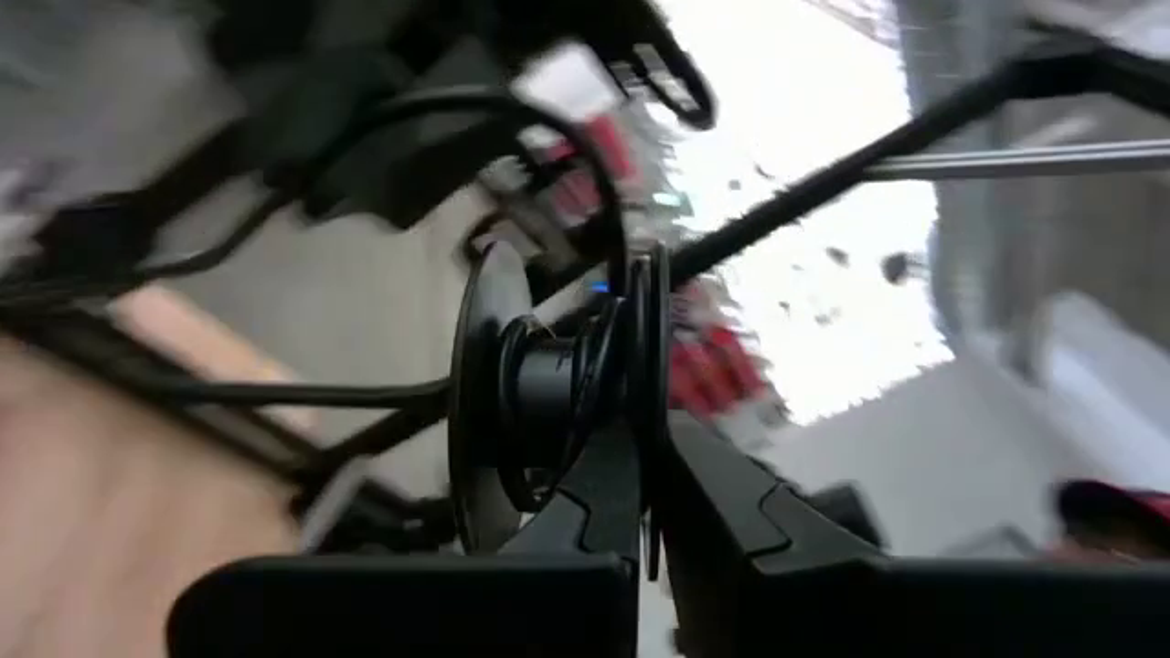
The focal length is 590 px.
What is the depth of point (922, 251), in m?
3.503
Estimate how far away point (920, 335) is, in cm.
342.2
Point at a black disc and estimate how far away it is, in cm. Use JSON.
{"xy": [478, 503], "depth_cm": 11.0}
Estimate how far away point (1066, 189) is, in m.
2.553
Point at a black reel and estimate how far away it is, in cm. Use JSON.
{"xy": [542, 384], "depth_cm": 11.4}
